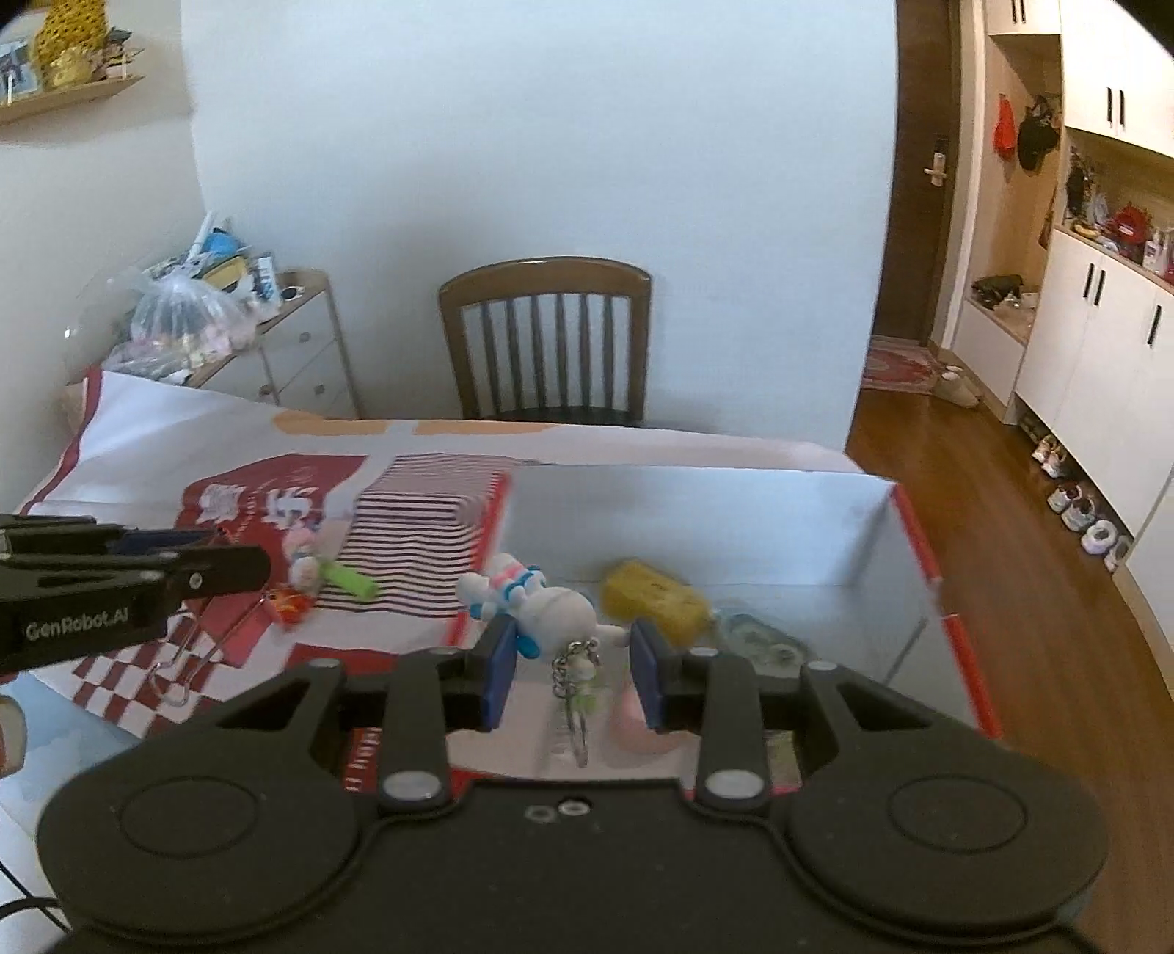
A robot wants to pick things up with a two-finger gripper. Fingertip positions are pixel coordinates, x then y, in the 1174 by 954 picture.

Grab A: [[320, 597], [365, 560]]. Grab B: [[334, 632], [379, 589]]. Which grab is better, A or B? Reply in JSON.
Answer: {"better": "A", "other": "off_balance"}

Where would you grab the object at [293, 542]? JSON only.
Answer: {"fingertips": [[280, 581], [368, 562]]}

